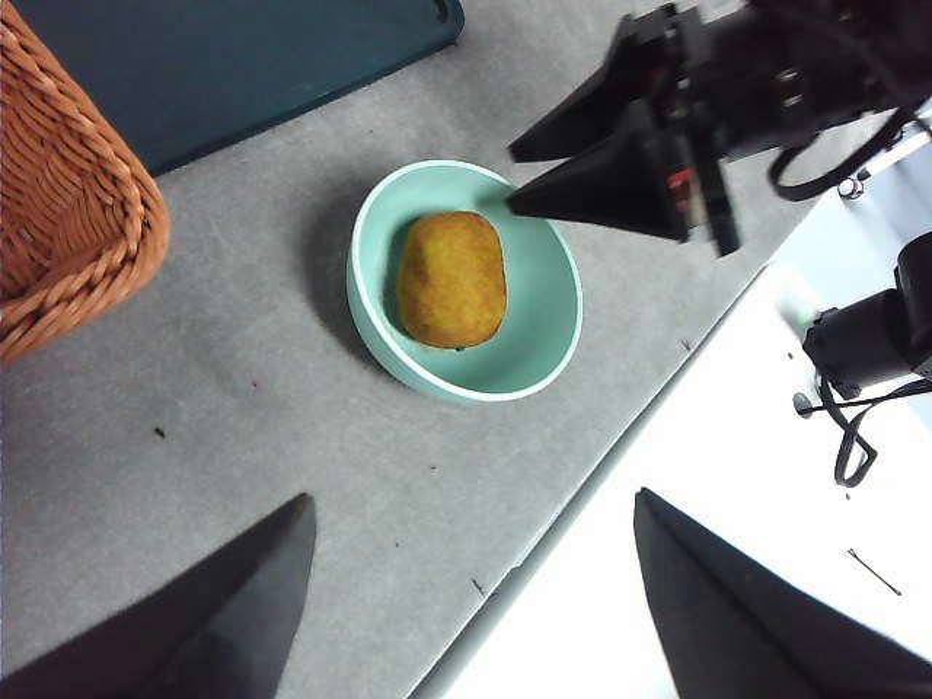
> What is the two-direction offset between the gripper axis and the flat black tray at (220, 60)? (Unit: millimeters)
left: 131; up: 91
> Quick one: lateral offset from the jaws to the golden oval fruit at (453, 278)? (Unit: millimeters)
left: 12
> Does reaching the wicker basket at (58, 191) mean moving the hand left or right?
left
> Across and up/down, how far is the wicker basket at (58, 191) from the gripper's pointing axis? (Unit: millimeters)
left: 158; up: 39
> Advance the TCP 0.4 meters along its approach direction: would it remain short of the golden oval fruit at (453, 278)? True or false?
False.
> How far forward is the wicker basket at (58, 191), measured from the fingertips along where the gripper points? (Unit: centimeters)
15.0
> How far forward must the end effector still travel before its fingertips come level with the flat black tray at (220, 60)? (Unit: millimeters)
263
